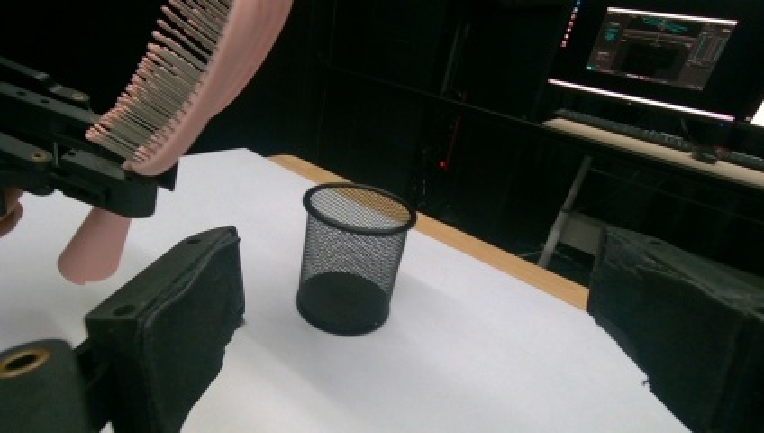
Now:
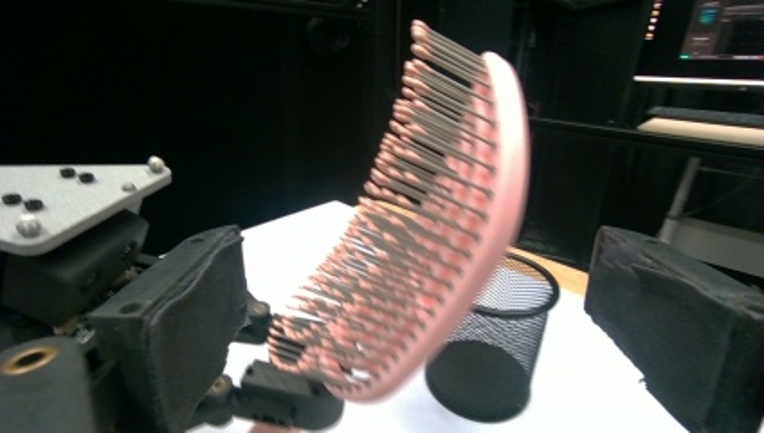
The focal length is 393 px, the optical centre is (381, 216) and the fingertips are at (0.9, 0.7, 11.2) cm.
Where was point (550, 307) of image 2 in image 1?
[407, 228]
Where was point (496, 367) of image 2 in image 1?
[361, 292]
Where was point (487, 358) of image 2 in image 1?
[355, 286]
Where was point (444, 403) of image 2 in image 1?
[307, 318]
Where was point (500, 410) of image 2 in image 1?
[358, 326]
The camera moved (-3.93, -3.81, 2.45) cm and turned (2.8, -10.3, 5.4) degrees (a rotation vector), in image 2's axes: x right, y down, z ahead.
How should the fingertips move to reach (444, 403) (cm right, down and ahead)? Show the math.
Match in image 1: (307, 318)
Lens distortion: small
With the camera's turn undone = (307, 318) rotated by (-2.8, 10.3, -5.4) degrees = (389, 340)
Shift in y = 340 - 403 = -63 px
Pixels from centre = 340 - 216 = 124 px
Depth = (focal length * move down - pixels from centre * move ahead) / shift = (393 * (-3.81) - 124 * 2.45) / (-63) = (-1497.33 - 303.8) / (-63) = -1801.13 / (-63) = 28.6 cm
Right of the camera = (x - centre x) * depth / focal length = (444 - 381) * 28.6 / 393 = 4.6 cm
Down from the camera = (y - centre y) * depth / focal length = (403 - 216) * 28.6 / 393 = 13.6 cm
Offset = (right, down, depth) - fingertips = (4.6, 13.6, 28.6) - (0.9, 0.7, 11.2) = (3.7, 12.9, 17.4) cm
Would the fingertips close on that exact spot? no
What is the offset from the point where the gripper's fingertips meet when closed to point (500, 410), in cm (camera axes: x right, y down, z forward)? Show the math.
Match in image 1: (358, 326)
Lens distortion: small
With the camera's turn undone = (358, 326) rotated by (-2.8, 10.3, -5.4) degrees = (441, 346)
Shift in y = 346 - 410 = -64 px
Pixels from centre = 346 - 216 = 130 px
Depth = (focal length * move down - pixels from centre * move ahead) / shift = (393 * (-3.81) - 130 * 2.45) / (-64) = (-1497.33 - 318.5) / (-64) = -1815.83 / (-64) = 28.4 cm
Right of the camera = (x - centre x) * depth / focal length = (500 - 381) * 28.4 / 393 = 8.6 cm
Down from the camera = (y - centre y) * depth / focal length = (410 - 216) * 28.4 / 393 = 14.0 cm
Offset = (right, down, depth) - fingertips = (8.6, 14.0, 28.4) - (0.9, 0.7, 11.2) = (7.7, 13.3, 17.2) cm
Would the fingertips close on that exact spot? no
